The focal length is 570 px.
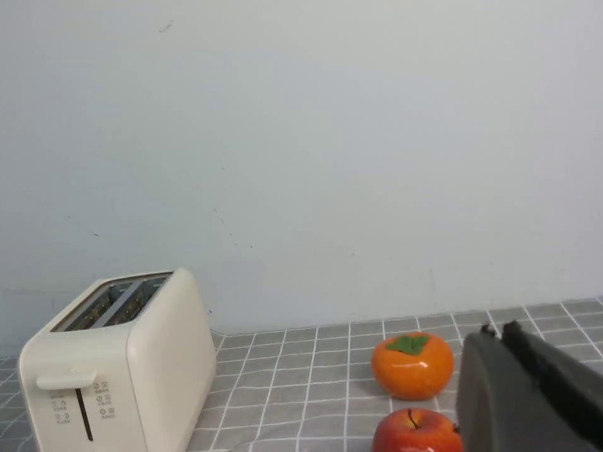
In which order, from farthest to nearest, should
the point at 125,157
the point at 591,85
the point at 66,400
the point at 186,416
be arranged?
1. the point at 125,157
2. the point at 591,85
3. the point at 186,416
4. the point at 66,400

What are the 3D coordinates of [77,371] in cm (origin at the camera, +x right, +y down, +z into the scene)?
(-20.0, 13.0, 50.0)

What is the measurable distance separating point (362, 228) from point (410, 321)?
152 mm

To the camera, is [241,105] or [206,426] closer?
[206,426]

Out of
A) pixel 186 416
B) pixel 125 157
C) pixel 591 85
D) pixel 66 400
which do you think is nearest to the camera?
pixel 66 400

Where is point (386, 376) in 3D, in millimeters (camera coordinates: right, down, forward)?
(92, 162, 617)

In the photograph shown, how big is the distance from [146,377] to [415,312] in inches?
17.52

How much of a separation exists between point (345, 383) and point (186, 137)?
392 mm

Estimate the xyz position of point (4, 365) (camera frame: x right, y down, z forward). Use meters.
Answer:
(-0.483, 0.226, 0.905)

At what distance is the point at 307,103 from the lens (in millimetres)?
758

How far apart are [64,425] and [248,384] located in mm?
253

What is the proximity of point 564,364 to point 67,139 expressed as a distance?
0.818 meters

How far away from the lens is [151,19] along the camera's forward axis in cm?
74.1

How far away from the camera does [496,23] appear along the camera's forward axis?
0.711 metres

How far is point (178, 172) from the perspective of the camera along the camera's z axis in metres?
0.807

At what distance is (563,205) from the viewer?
77.0cm

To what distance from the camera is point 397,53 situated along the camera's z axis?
72.9 centimetres

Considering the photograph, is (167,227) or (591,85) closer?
(591,85)

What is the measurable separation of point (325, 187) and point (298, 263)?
0.122 m

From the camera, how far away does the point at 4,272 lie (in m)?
0.888

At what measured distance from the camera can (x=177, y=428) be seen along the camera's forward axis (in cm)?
55.6

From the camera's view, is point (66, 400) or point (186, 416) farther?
point (186, 416)

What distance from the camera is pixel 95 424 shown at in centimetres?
51.4
